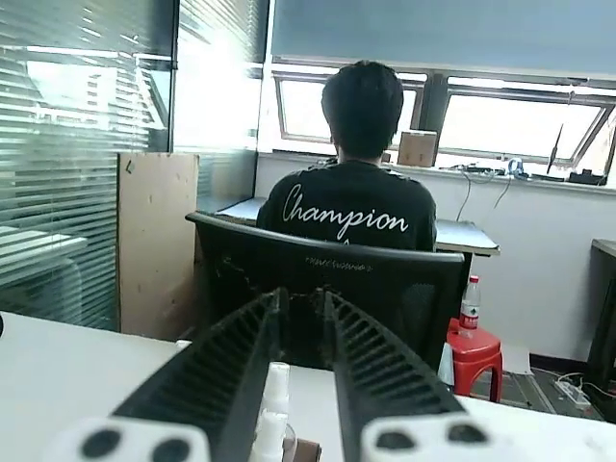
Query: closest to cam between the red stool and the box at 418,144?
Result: the red stool
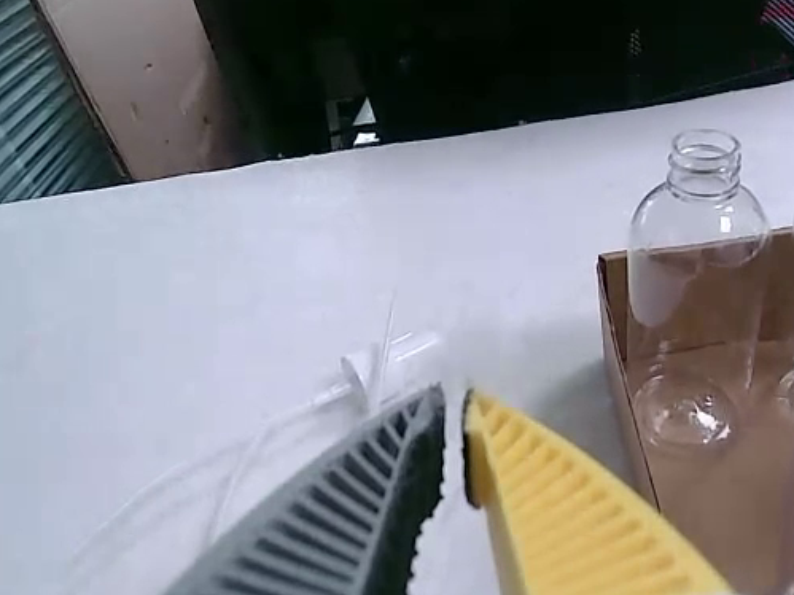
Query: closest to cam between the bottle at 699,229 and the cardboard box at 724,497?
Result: the bottle
